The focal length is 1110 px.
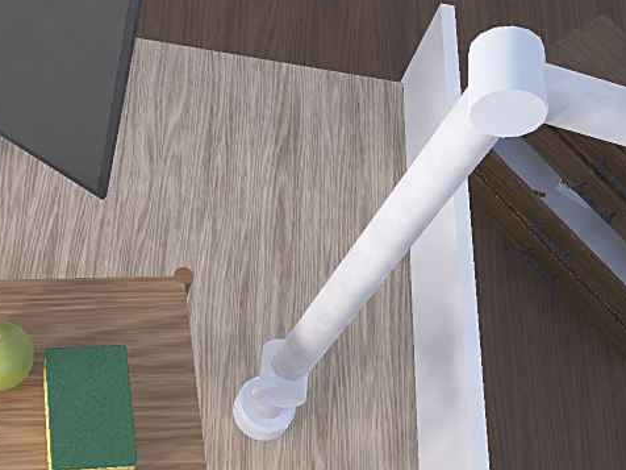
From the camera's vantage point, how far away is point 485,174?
257.1cm

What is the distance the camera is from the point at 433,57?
155.7cm

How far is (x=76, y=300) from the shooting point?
1.073 metres

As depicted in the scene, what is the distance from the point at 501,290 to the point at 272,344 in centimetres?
152.2

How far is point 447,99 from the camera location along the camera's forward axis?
1.471 meters

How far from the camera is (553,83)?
801 mm

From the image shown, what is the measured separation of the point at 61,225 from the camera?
141.6 centimetres

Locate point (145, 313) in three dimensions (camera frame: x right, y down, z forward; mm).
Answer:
(-164, 78, 1084)

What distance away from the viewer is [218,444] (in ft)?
4.337

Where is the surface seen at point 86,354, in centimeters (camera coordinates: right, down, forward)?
(-20.7, 11.0, 100.7)

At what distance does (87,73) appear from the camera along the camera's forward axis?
3.658 feet

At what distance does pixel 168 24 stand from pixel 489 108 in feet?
7.099

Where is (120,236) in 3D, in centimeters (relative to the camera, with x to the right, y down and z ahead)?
(-25.0, 0.2, 143.0)

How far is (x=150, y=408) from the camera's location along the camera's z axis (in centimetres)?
103.6
